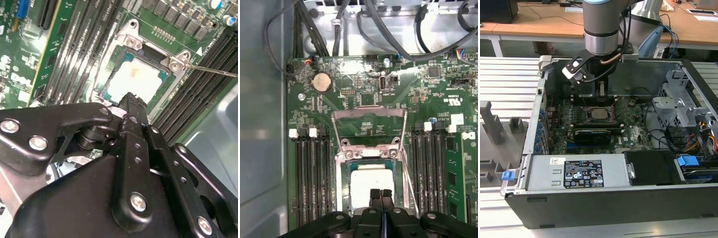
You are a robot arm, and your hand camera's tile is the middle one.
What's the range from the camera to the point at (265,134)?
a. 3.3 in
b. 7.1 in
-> b. 7.1 in
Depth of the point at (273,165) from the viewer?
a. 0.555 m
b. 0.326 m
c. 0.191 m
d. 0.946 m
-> c. 0.191 m
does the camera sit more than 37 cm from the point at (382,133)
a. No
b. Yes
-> a. No
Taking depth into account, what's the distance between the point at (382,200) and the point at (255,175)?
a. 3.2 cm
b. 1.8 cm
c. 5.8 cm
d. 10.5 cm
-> d. 10.5 cm
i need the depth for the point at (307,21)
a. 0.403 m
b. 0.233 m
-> b. 0.233 m
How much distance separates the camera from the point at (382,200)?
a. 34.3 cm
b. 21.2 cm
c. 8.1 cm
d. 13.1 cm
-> d. 13.1 cm
